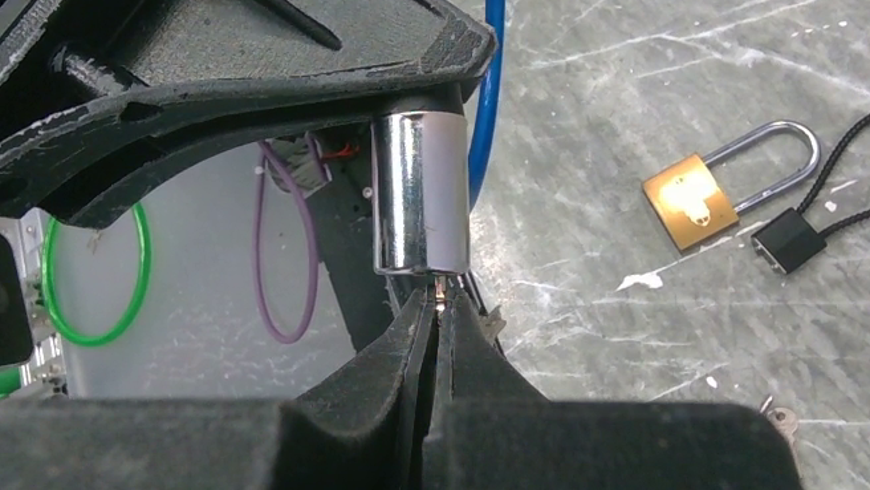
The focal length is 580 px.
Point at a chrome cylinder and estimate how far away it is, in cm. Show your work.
Location: (418, 190)
Edges: (419, 110), (419, 274)
Size in pixels = 274 - 110 = 164 px
Real size: about 4.0 cm
Depth = focal length * real size / size in pixels = 580 * 4.0 / 164 = 14.1 cm
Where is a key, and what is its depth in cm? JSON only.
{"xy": [440, 292], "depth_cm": 13.6}
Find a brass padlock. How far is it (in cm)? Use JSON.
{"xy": [694, 197], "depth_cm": 40.4}
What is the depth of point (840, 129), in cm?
38.7
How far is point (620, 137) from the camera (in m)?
0.446
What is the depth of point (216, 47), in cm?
13.3
